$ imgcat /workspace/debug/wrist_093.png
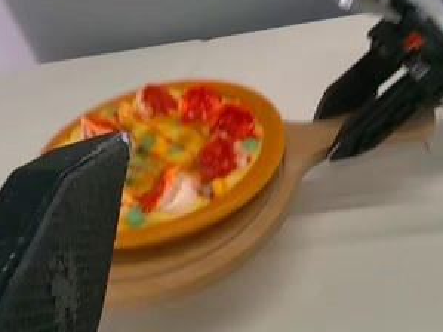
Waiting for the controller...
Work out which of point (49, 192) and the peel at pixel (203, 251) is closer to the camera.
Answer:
point (49, 192)
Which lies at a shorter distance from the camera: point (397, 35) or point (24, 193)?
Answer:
point (24, 193)
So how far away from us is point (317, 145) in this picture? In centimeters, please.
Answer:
36.6 centimetres
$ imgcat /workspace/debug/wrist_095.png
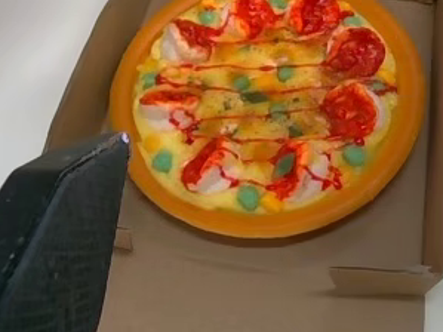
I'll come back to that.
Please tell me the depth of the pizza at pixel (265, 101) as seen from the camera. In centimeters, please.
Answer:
29.9 centimetres
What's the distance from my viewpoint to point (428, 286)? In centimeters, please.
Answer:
25.6 centimetres
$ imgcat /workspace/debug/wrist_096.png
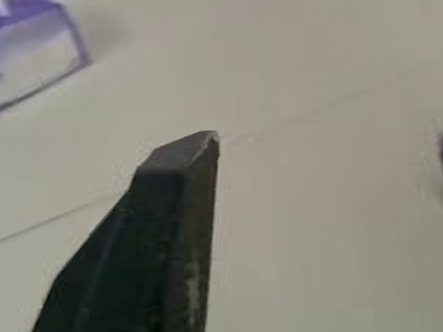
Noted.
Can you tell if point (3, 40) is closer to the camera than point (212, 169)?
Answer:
no
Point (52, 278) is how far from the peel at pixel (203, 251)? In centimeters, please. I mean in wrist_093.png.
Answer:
25.2 centimetres
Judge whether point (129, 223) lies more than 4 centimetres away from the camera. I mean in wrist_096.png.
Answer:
yes
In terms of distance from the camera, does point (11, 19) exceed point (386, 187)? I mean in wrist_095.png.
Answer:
yes
